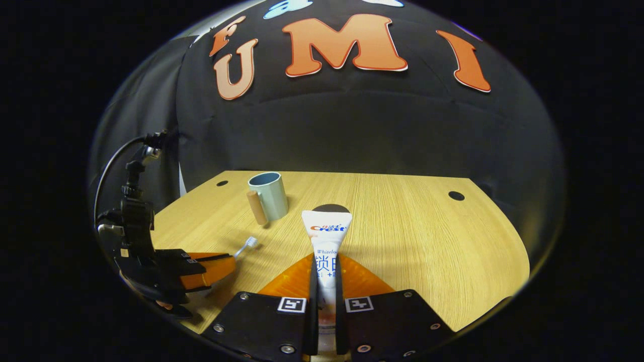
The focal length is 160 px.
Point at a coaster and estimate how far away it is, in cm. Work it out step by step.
Pixel: (330, 207)
Opposite edges: (315, 207), (347, 208)
Apparent span = sqrt((347 - 315)**2 + (208 - 207)**2) = 32 px
Physical span ~ 7.6 cm
Depth = focal length * physical span / apparent span = 160 * 7.6 / 32 = 38.0 cm
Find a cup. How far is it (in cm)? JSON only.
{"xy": [269, 195], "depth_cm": 32.0}
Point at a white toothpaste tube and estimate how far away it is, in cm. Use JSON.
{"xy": [327, 241], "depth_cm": 14.4}
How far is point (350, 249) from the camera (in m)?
0.258
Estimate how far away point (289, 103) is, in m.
0.453
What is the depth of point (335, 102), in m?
0.414
